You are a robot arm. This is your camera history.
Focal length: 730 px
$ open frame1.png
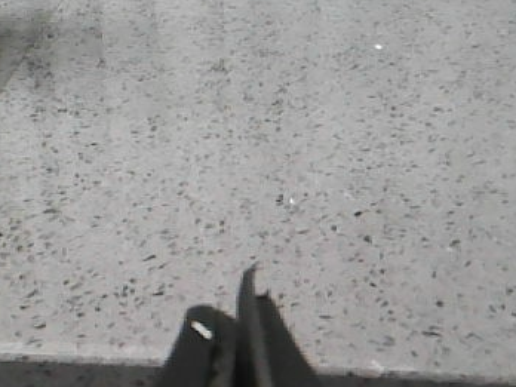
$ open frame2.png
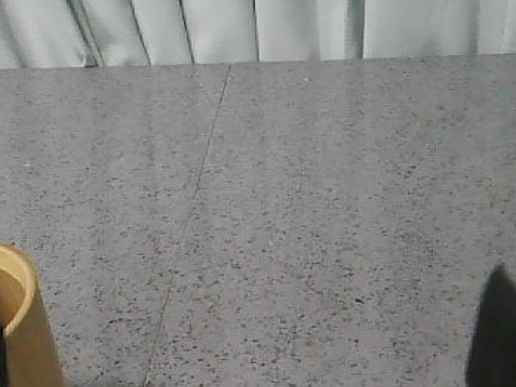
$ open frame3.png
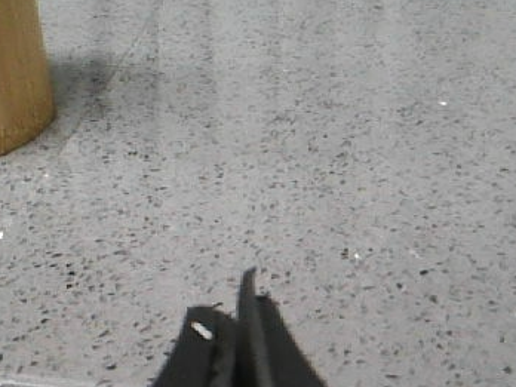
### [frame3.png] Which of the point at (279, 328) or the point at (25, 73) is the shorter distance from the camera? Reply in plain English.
That would be the point at (279, 328).

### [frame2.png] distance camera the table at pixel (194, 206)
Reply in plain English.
Roughly 560 millimetres.

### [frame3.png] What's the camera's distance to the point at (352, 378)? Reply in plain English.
Maybe 189 millimetres.

